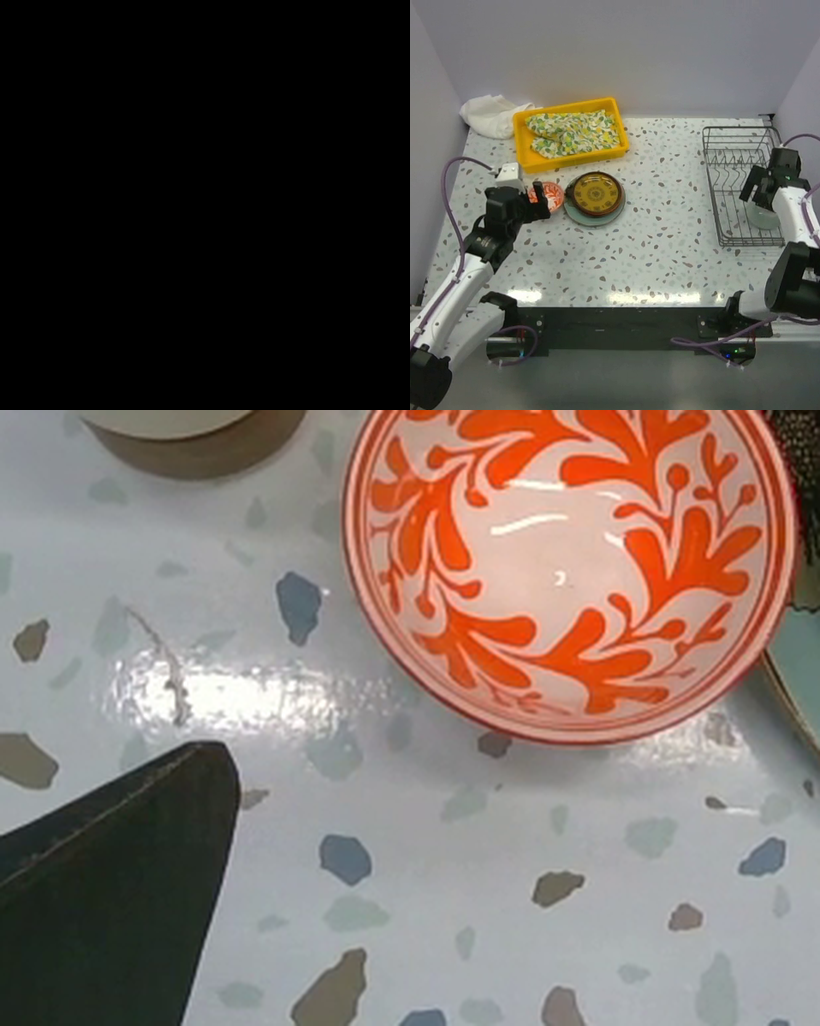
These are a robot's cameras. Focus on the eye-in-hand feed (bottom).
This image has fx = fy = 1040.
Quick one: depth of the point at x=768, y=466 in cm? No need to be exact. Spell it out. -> twenty-five centimetres
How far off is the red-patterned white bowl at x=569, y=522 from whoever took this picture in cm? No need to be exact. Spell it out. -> thirty centimetres
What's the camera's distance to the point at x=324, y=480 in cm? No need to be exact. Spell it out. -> thirty-one centimetres
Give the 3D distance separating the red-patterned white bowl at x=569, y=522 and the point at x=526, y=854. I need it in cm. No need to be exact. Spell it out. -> ten centimetres
